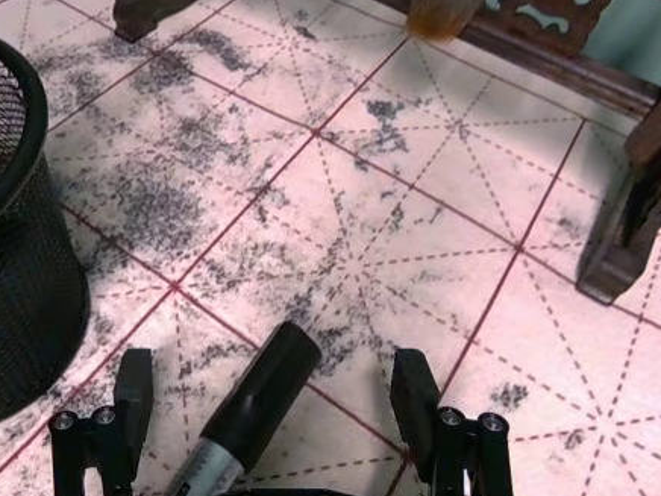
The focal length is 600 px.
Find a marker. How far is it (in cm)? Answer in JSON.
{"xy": [237, 436], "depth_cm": 18.0}
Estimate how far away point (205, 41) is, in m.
0.324
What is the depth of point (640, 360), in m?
0.215
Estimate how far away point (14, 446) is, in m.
0.188
